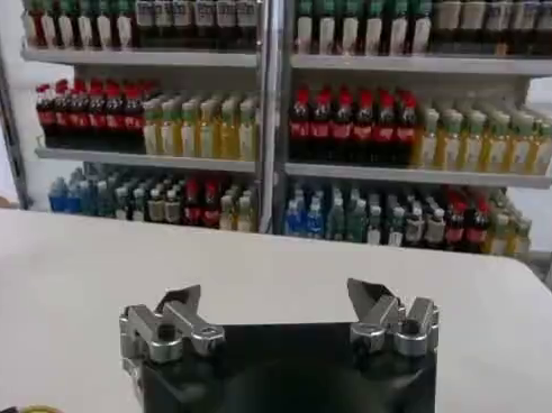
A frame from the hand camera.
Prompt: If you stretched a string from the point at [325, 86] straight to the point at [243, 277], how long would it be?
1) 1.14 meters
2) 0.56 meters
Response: 1

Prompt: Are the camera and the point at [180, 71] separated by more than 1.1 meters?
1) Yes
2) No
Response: 1

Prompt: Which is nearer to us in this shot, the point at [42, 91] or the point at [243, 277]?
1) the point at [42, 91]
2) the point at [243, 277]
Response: 2

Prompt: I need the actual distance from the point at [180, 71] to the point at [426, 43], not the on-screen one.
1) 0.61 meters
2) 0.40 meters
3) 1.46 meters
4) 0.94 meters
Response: 4

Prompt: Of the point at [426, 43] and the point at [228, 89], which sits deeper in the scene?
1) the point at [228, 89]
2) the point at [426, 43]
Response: 1

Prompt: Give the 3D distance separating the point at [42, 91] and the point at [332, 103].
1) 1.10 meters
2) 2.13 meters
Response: 1

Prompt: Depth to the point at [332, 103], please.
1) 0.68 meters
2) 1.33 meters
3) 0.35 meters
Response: 2

